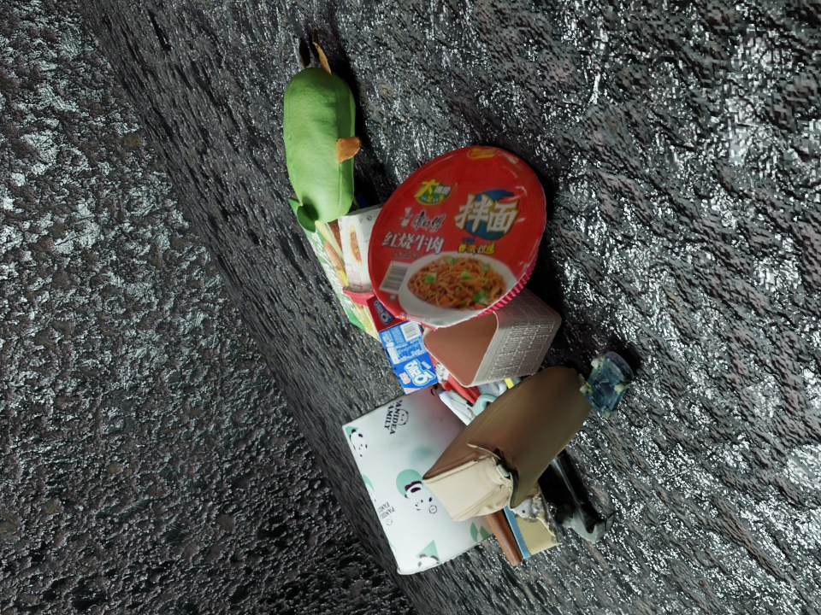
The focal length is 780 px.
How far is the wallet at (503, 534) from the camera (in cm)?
112.2
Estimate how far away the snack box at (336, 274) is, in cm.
117.7
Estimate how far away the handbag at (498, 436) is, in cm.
87.5
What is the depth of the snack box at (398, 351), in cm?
107.6
